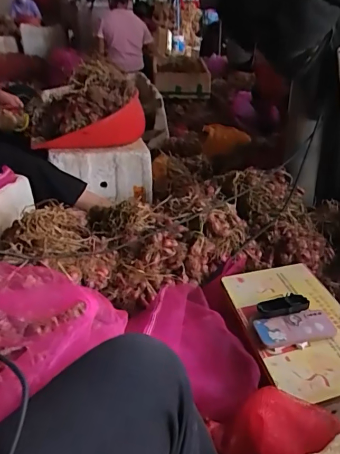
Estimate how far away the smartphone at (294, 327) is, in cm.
85.1
